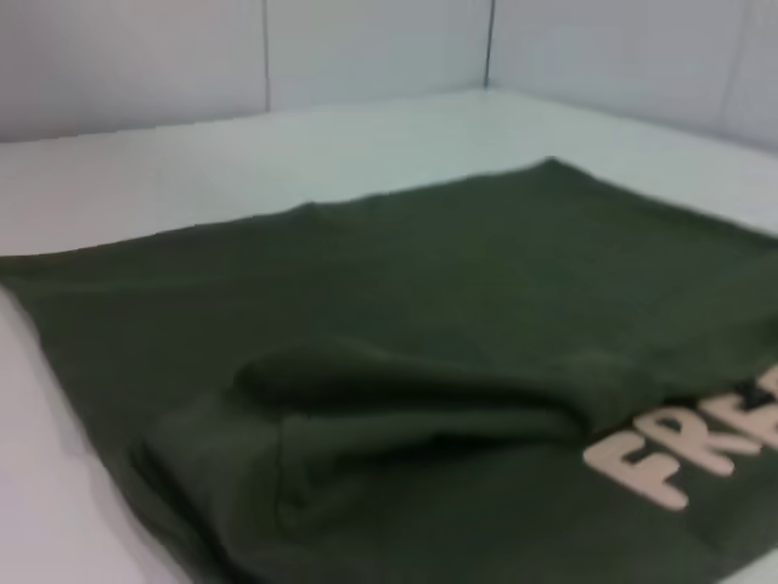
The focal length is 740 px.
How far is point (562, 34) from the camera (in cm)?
99.2
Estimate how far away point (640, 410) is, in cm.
35.6
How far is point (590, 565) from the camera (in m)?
0.267
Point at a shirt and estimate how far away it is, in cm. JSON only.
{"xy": [427, 279], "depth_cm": 48.8}
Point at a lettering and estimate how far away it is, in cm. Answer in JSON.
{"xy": [682, 449], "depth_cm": 33.0}
